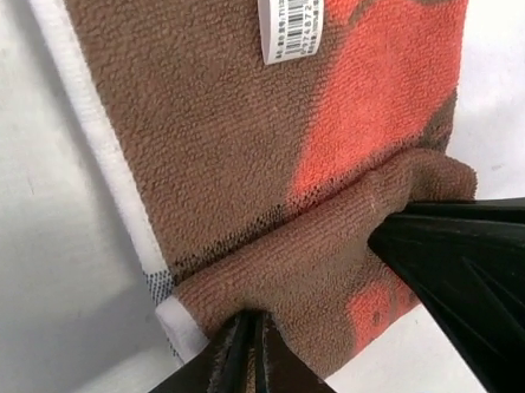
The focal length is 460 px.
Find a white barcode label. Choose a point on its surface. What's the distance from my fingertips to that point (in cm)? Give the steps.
Where the fingertips would meet: at (253, 317), depth ≈ 14.8 cm
White barcode label: at (289, 7), depth ≈ 11.7 cm
Forward = object depth - fingertip depth = 11.7 - 14.8 = -3.1 cm
Right of the fingertips ≈ 1.1 cm
Down from the fingertips ≈ -8.4 cm
Total distance = √(forward² + right² + down²) = √((-3.1)² + 1.1² + (-8.4)²) = 9.0 cm
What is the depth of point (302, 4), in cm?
11.7
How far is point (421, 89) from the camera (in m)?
0.17
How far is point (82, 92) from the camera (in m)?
0.10
